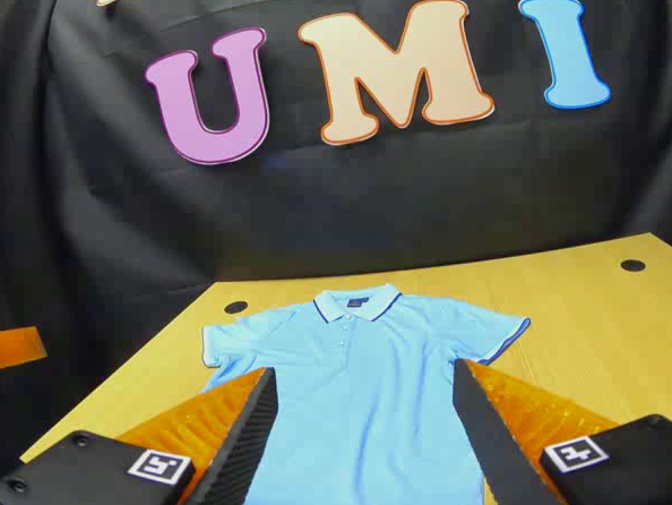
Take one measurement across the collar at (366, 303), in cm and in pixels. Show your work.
Actual span ≈ 15.1 cm
Opposite edges: (317, 308), (393, 301)
Span in the image = √((393 - 317)² + (308 - 301)²) = 76 px
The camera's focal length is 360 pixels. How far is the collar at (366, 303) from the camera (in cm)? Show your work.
Distance from the camera = focal length × actual span / span in the image = 360 × 15.1 / 76 = 71.5 cm
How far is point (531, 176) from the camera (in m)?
0.721
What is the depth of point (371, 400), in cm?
41.7
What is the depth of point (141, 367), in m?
0.527
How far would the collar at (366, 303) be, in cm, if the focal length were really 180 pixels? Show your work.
Distance from the camera = focal length × actual span / span in the image = 180 × 15.1 / 76 = 35.8 cm
